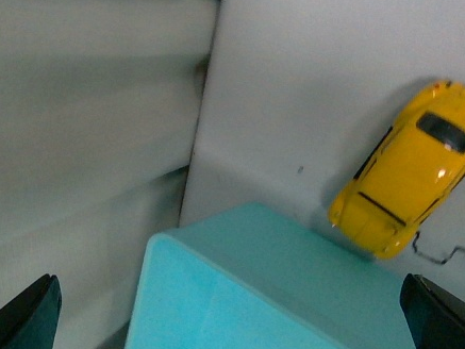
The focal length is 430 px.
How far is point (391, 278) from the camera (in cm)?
25.8
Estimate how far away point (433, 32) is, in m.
0.222
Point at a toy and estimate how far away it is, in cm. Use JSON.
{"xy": [447, 129], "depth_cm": 20.1}
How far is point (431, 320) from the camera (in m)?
0.090
